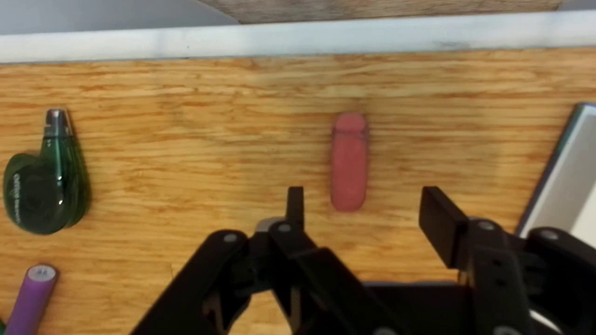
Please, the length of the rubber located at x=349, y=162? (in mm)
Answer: It measures roughly 57mm.
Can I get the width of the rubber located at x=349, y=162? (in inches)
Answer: 0.8in wide.
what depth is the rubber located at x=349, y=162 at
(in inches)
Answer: It's about 7.4in away.
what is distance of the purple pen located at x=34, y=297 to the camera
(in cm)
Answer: Maybe 25.3cm.
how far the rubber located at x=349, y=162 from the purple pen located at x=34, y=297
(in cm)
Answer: I'd say 25.4cm.
